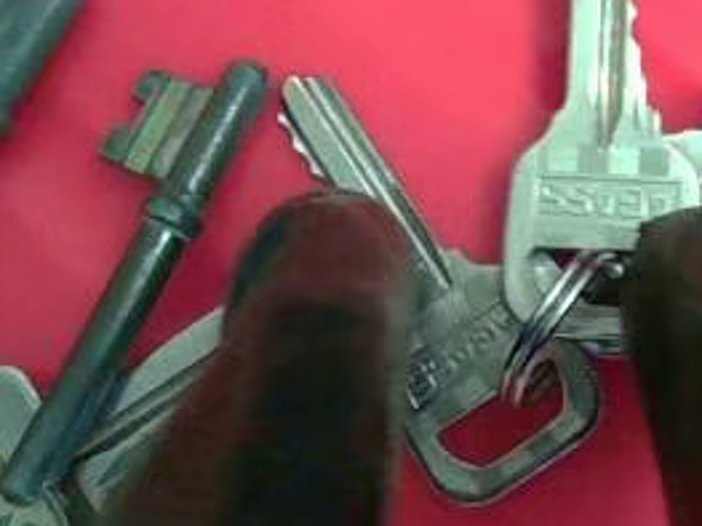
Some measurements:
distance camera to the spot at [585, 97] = 4.3 in
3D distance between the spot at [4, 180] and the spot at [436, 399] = 2.1 in
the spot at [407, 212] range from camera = 4.4 in
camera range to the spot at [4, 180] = 4.7 in
